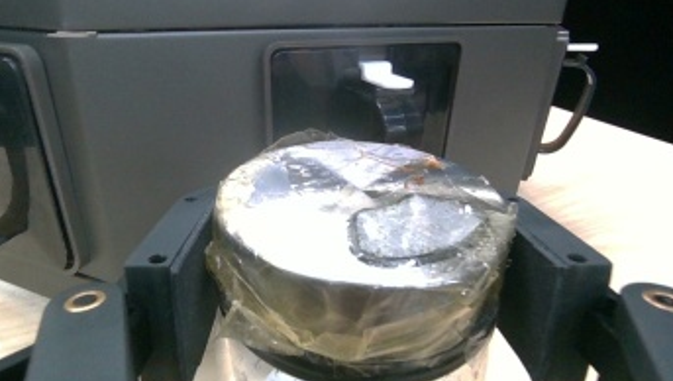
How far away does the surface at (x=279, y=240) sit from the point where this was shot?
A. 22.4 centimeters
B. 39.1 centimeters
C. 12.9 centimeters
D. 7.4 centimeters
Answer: D.
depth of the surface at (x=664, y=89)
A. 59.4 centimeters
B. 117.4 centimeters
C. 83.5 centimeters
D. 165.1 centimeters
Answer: B.
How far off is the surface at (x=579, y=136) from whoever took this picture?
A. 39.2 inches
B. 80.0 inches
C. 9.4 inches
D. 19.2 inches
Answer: D.
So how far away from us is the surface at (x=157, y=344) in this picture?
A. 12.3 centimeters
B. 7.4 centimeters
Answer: B.
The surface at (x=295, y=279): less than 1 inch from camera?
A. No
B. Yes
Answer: A.
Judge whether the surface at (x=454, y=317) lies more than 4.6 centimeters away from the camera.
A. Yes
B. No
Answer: A.
